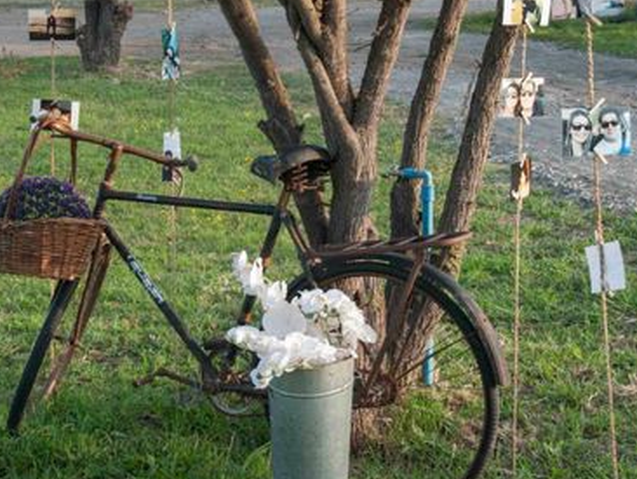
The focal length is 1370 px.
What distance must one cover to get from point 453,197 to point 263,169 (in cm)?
78

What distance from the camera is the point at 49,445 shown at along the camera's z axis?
458 cm

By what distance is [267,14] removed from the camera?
25.4m

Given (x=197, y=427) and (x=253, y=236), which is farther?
(x=253, y=236)

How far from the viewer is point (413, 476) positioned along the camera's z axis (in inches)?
175

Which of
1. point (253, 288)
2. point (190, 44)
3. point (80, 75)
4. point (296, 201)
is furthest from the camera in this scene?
point (190, 44)

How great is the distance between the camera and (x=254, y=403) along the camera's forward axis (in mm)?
4618

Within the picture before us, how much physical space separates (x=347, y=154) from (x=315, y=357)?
3.16 feet

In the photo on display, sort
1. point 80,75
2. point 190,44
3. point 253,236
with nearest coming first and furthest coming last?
point 253,236, point 80,75, point 190,44

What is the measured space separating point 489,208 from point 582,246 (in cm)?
112

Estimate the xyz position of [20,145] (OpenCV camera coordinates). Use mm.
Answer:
(-2268, -714, 10375)

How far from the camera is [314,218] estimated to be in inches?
188

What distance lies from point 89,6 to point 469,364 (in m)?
11.3

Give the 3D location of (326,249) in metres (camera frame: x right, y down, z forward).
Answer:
(0.02, 0.03, 4.25)

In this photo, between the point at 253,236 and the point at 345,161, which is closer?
the point at 345,161

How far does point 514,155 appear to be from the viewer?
34.1 ft

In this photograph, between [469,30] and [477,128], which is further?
[469,30]

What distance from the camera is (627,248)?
738 cm

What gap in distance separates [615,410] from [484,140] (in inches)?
43.4

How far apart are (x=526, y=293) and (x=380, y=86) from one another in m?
2.17

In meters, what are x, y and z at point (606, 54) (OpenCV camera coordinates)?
(3.89, -2.49, 18.47)

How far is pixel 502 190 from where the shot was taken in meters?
8.96

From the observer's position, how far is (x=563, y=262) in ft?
22.9
